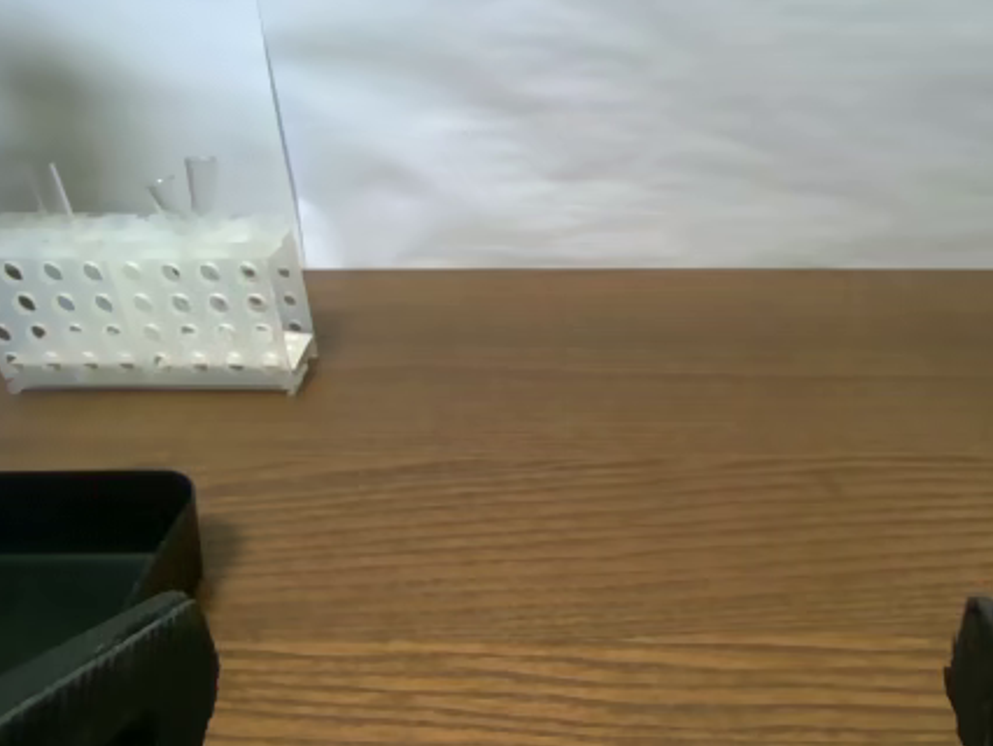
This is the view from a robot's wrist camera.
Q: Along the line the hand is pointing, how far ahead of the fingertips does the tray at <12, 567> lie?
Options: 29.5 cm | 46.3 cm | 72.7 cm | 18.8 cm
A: 18.8 cm
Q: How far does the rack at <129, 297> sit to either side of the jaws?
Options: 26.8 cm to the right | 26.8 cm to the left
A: 26.8 cm to the left
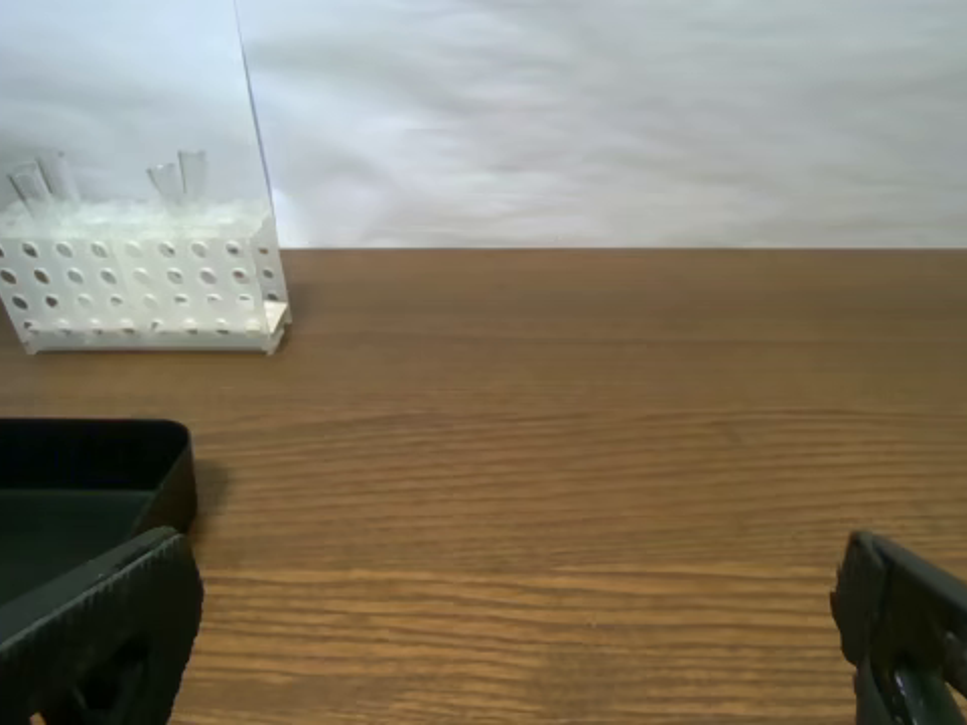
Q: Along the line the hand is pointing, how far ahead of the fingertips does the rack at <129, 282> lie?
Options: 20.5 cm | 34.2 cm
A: 34.2 cm
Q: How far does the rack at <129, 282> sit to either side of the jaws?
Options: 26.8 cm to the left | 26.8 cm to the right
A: 26.8 cm to the left
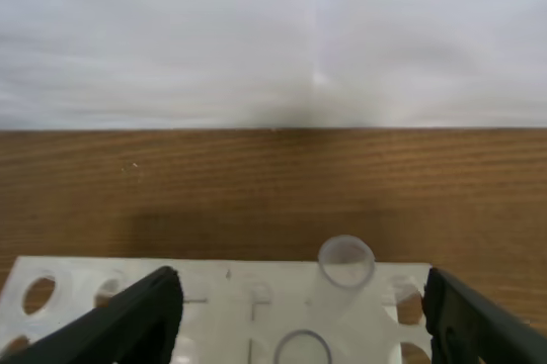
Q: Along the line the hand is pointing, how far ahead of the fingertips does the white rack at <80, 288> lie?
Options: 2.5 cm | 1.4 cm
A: 2.5 cm
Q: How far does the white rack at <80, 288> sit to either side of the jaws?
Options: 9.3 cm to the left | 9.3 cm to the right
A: 9.3 cm to the left
